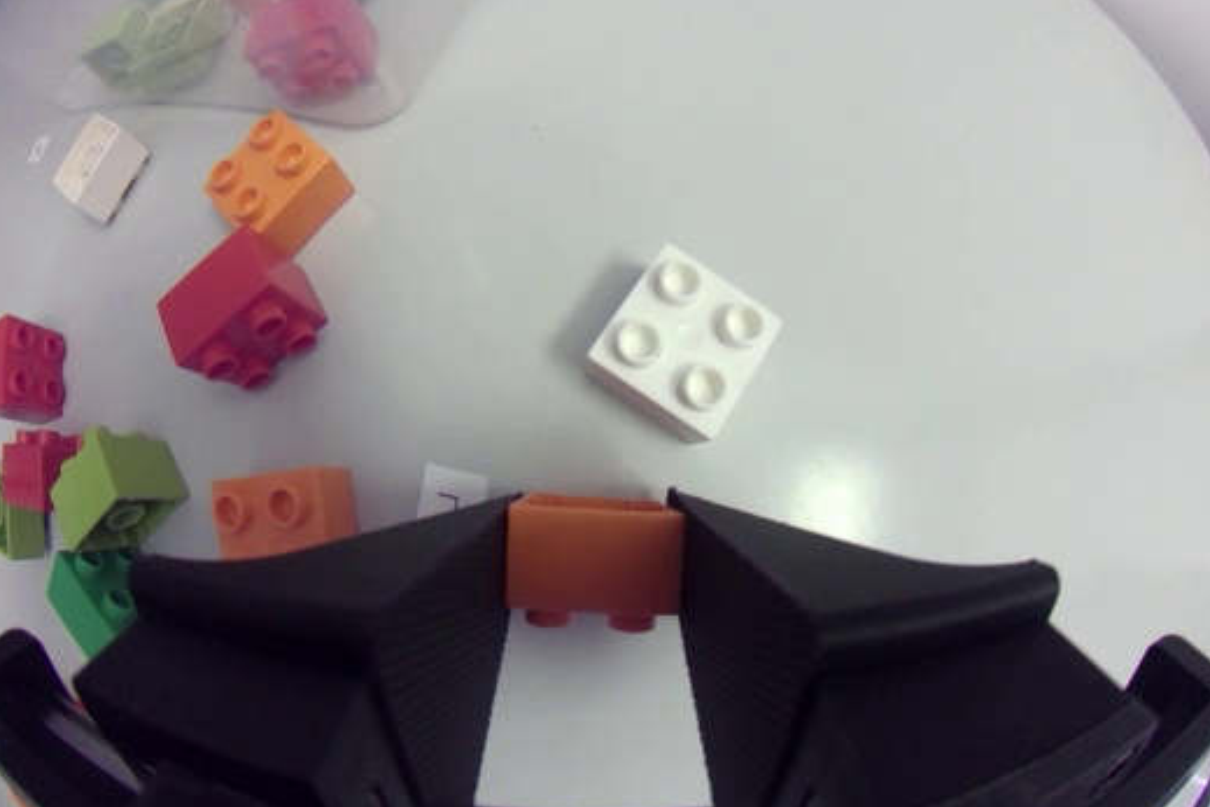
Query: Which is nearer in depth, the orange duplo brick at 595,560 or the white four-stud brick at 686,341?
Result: Going with the orange duplo brick.
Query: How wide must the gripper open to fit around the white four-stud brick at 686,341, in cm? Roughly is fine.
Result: Close to 3cm.
